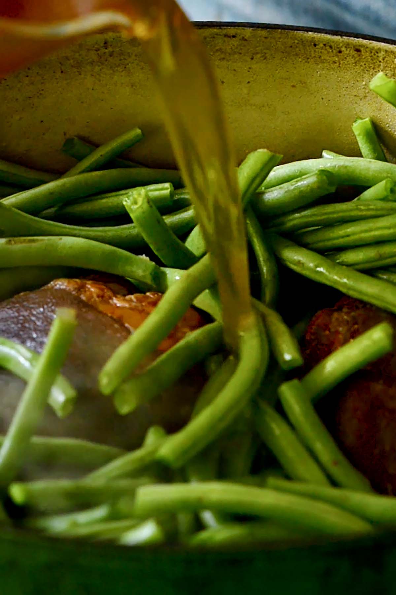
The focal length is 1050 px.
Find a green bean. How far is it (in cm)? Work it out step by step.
Pixel: (248, 506)
Edges: (136, 492), (369, 524)
Size in the image = √((369 - 136)² + (524 - 492)²) = 235 px
Actual size ≈ 7.5 cm
Depth = focal length · actual size / size in the image = 1050 · 7.5 / 235 = 33.5 cm
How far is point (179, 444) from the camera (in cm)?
35.3
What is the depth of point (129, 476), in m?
0.355
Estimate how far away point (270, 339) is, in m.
0.418
